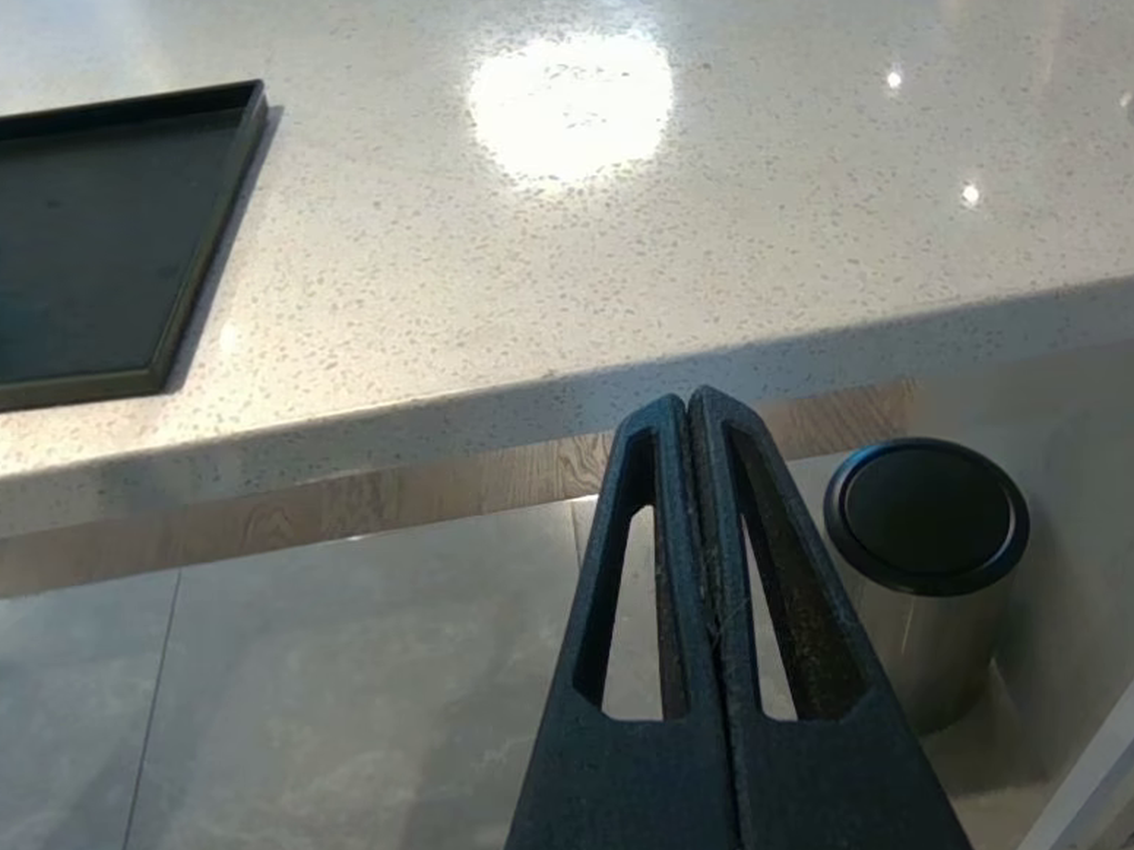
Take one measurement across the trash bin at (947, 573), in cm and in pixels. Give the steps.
True size ≈ 29.4 cm
Edges: (896, 439), (987, 677)
Apparent size = √((987 - 896)² + (677 - 439)²) = 255 px
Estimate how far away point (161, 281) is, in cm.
45.4
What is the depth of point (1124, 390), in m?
0.787
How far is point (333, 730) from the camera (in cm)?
120.3
